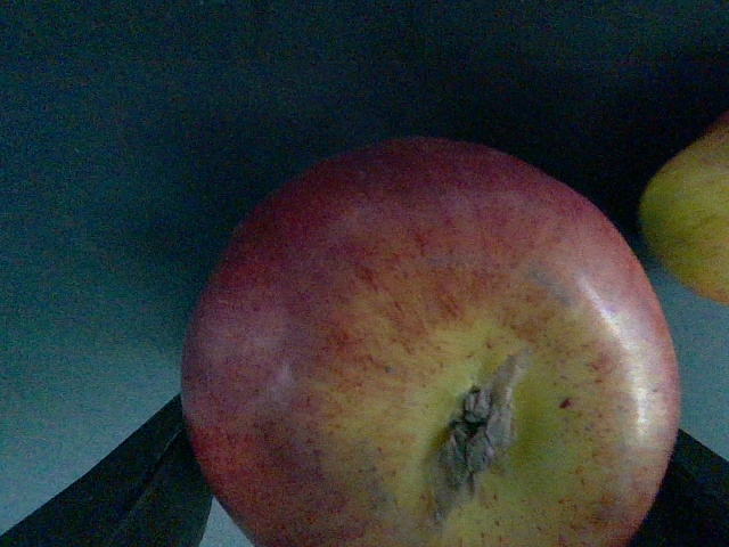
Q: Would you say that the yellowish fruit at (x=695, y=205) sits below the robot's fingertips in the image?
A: no
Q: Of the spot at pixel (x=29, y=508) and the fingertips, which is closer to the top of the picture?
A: the fingertips
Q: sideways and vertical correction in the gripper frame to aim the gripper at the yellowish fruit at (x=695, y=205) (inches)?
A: 2.6 to the right and 1.3 up
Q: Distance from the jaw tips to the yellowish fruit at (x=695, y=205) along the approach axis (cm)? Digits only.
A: 2.0
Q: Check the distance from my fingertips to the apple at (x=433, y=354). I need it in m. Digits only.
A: 0.046
